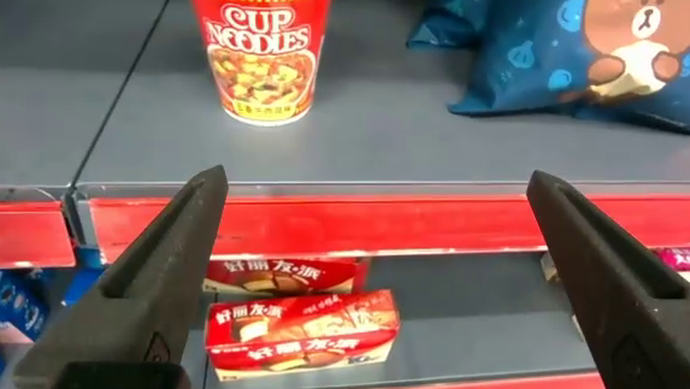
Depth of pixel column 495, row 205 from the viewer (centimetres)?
Roughly 25 centimetres.

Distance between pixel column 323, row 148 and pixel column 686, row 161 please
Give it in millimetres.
Roughly 270 millimetres.

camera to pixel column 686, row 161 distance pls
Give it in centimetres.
Roughly 29 centimetres.

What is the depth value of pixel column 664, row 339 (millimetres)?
Roughly 68 millimetres.

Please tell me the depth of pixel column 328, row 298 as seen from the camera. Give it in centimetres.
Roughly 50 centimetres.

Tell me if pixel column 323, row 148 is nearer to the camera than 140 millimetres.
No.

